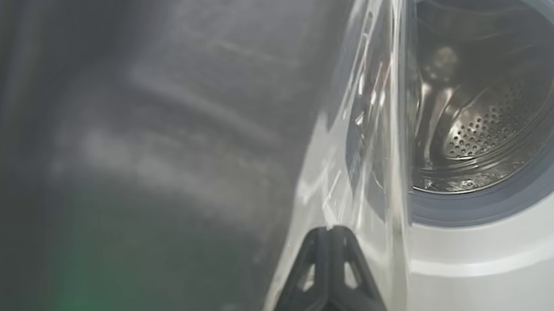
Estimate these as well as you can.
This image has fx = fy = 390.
1. Calculate the distance from the spot at 518,120 to the spot at 436,154.
Options: 113 millimetres | 52 millimetres | 24 millimetres | 11 millimetres
113 millimetres
2. How far does the spot at 501,30 lie from the point of view of this shot?
Options: 124 millimetres | 223 millimetres | 404 millimetres
404 millimetres
3. Can you tell how far the spot at 546,275 is from the camera?
Options: 309 millimetres | 484 millimetres
484 millimetres
4. What distance separates the spot at 528,111 from the camera?
Options: 235 millimetres | 125 millimetres | 67 millimetres | 441 millimetres
441 millimetres
